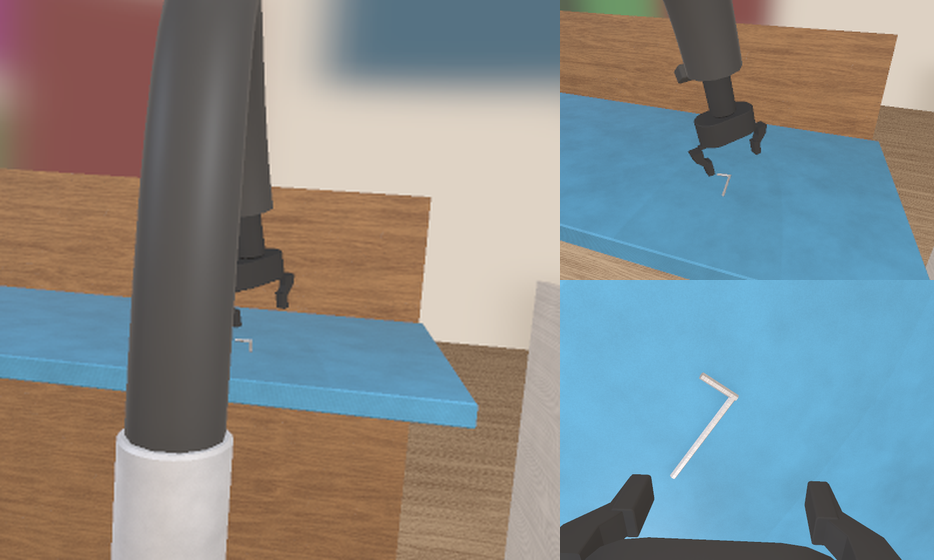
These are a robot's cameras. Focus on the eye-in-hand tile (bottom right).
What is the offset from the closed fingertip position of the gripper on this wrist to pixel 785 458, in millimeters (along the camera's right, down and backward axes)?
(35, -9, -58)

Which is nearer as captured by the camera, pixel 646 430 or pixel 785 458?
pixel 646 430

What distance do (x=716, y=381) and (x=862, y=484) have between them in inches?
5.77

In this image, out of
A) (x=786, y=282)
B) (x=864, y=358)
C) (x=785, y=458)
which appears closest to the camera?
(x=786, y=282)

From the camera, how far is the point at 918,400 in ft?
0.710

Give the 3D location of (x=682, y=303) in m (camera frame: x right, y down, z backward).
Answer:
(-0.032, -0.058, -0.154)

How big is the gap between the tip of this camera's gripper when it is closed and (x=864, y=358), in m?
0.117

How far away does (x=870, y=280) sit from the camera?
0.171 metres

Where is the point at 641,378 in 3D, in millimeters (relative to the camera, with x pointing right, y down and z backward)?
(-57, -22, -166)

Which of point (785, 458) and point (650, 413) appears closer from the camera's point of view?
point (650, 413)

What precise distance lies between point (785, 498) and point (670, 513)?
84 millimetres

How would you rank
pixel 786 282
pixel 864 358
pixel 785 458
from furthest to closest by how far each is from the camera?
pixel 785 458
pixel 864 358
pixel 786 282

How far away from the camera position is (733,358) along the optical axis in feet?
0.567

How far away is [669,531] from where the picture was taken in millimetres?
218

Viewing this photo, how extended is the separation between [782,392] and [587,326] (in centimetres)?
11.1

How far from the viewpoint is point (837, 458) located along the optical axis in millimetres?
224

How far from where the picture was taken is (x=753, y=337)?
6.70 inches

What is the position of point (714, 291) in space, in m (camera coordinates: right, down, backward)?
(-0.016, -0.065, -0.155)

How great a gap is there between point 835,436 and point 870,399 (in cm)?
3.4

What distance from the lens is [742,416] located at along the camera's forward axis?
190mm

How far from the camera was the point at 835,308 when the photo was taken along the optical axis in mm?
173

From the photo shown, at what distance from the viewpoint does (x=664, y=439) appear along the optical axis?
0.608ft

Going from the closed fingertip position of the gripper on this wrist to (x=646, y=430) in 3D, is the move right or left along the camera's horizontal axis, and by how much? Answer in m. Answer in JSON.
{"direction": "left", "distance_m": 0.050}

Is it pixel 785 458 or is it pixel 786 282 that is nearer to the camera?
pixel 786 282

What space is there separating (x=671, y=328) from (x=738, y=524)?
5.87 inches

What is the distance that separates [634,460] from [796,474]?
0.362ft
